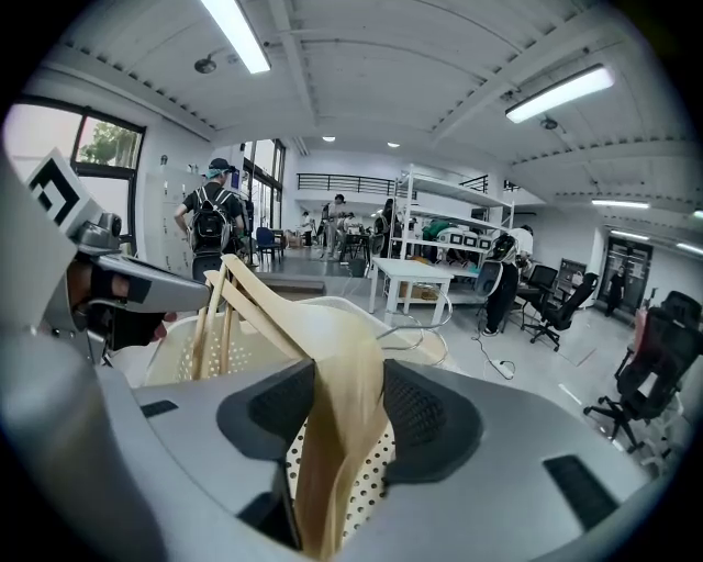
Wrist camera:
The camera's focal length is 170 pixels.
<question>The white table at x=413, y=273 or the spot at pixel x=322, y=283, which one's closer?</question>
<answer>the white table at x=413, y=273</answer>
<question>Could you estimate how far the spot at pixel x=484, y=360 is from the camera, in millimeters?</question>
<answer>1298 mm</answer>
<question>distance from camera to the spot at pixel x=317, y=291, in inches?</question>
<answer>100.6 in</answer>
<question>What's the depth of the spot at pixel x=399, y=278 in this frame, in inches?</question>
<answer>51.3 in</answer>
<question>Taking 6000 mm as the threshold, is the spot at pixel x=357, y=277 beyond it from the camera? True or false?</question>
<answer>false</answer>
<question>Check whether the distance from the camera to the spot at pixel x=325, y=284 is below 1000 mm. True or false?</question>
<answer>false</answer>
